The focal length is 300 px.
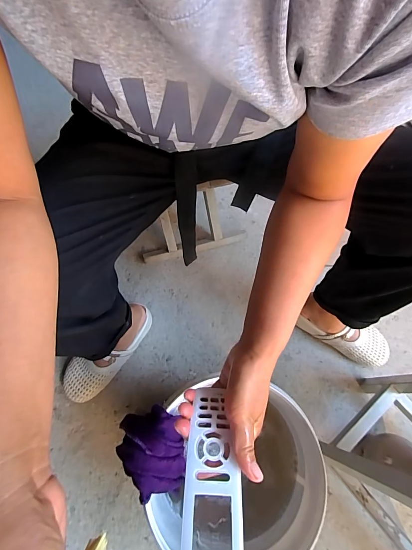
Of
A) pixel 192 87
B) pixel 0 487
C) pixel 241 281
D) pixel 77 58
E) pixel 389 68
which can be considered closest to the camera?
pixel 0 487

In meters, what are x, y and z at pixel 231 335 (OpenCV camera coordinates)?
(0.062, 0.149, 0.748)

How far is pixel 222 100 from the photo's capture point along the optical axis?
0.23 metres

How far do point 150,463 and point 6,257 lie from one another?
335mm

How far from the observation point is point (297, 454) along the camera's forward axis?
0.52 metres

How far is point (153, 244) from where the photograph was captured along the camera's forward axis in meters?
0.83

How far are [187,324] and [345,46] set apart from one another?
2.177 ft

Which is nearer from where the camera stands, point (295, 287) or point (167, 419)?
point (295, 287)

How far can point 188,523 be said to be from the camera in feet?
0.85

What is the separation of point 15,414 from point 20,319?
2.44 inches

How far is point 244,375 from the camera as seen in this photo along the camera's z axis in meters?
0.31

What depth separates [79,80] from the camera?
0.21m

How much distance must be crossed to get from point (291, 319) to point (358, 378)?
1.695 ft

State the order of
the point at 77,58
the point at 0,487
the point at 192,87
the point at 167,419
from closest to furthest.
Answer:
the point at 0,487 < the point at 77,58 < the point at 192,87 < the point at 167,419

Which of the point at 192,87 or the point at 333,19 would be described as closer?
the point at 333,19

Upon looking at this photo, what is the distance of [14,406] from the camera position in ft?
0.57

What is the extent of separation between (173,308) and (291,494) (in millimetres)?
451

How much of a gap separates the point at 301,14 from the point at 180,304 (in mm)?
670

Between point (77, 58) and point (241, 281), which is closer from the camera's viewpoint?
point (77, 58)

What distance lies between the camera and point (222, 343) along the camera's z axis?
0.74 metres

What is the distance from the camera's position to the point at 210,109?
0.774ft

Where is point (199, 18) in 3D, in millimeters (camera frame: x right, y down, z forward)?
(-3, -129, 152)

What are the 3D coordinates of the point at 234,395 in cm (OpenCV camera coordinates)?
(2.8, 12.2, 30.5)
